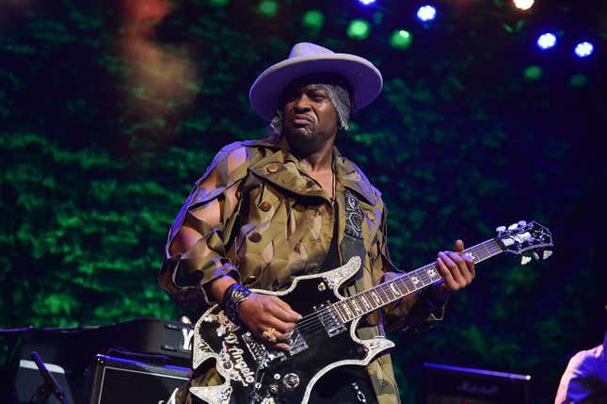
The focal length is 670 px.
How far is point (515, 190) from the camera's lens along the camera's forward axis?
624 centimetres

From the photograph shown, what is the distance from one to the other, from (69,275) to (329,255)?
346 centimetres

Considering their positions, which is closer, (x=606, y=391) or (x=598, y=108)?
(x=606, y=391)

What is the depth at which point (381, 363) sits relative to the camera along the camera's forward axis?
273 centimetres

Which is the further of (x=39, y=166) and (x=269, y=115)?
(x=39, y=166)

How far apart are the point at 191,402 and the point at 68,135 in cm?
387

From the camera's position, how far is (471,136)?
6340mm

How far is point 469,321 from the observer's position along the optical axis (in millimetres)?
6074

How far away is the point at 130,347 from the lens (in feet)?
14.4

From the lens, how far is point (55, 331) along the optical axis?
456cm

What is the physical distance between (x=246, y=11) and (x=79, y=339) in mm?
3304

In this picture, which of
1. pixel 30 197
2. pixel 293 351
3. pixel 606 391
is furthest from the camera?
pixel 30 197

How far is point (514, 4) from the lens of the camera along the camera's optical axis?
6297mm

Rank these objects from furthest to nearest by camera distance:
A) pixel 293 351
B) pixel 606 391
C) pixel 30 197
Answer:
pixel 30 197
pixel 606 391
pixel 293 351

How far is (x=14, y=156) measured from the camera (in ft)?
18.0

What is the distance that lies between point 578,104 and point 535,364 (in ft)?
8.18

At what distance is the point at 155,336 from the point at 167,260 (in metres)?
1.94

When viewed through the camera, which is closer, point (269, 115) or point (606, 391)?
point (269, 115)

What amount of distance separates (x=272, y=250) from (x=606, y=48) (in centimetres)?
497

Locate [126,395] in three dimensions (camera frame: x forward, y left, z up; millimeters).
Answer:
(3871, 1019, -1117)

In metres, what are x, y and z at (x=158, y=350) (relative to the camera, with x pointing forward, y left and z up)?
(4.38, 0.95, -0.97)

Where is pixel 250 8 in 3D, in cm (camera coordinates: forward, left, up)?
(621, 49, 178)

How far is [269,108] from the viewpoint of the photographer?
339 cm
